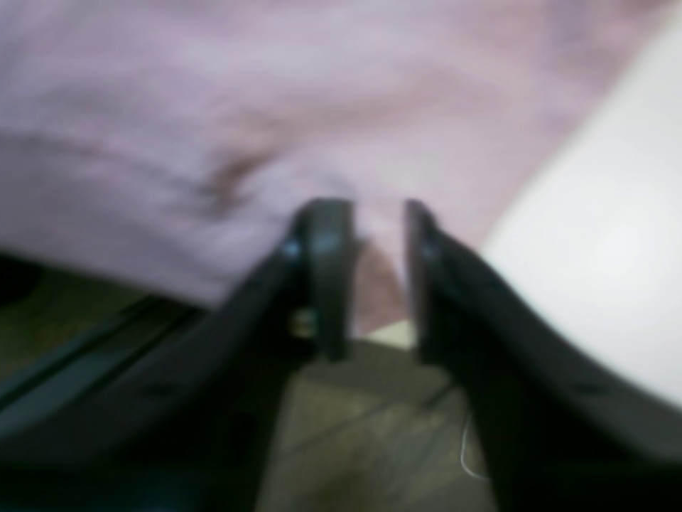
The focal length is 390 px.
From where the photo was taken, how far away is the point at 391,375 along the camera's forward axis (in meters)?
0.974

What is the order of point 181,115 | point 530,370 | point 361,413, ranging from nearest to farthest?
point 530,370
point 181,115
point 361,413

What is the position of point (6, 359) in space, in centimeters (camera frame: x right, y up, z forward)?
(-81.2, -25.2, 101.9)

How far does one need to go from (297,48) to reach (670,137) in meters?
0.129

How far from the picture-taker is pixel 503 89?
0.402 feet

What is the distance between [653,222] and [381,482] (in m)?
1.106

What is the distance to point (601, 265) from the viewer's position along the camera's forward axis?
13.4 cm

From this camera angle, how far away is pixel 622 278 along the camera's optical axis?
0.134 metres

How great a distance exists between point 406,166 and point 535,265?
2.35 inches

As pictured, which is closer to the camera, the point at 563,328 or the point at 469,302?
the point at 469,302

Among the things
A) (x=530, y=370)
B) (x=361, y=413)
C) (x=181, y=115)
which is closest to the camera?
(x=530, y=370)

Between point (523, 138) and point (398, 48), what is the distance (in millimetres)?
50

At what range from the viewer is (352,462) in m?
1.031

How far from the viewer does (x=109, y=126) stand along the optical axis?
12.4 cm

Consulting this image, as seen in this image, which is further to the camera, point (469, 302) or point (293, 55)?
point (293, 55)

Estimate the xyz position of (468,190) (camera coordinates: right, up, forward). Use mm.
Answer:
(44, 23, 131)

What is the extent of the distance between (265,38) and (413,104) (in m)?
0.051

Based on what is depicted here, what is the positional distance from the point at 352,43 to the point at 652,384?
0.167 metres

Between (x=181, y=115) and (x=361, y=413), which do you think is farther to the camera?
(x=361, y=413)

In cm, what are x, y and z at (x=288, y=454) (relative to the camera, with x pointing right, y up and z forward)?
(-13.4, -51.7, 103.0)

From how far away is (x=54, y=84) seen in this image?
0.127 meters

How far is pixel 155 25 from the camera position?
0.126m

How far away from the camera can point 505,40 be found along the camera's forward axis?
119 mm
